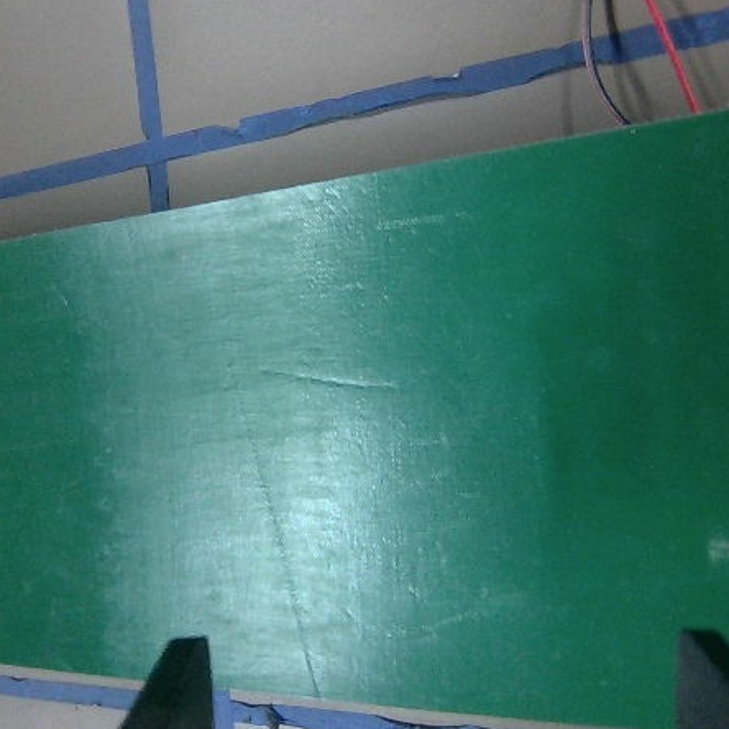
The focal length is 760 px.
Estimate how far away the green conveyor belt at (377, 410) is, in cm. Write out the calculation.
Actual size ≈ 14.8 cm
Edges: (377, 174), (377, 701)
Apparent size = 701 - 174 = 527 px
Distance from the camera = focal length · actual size / apparent size = 760 · 14.8 / 527 = 21.3 cm
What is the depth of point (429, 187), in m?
0.200
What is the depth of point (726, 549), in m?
0.181
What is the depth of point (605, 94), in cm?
23.8
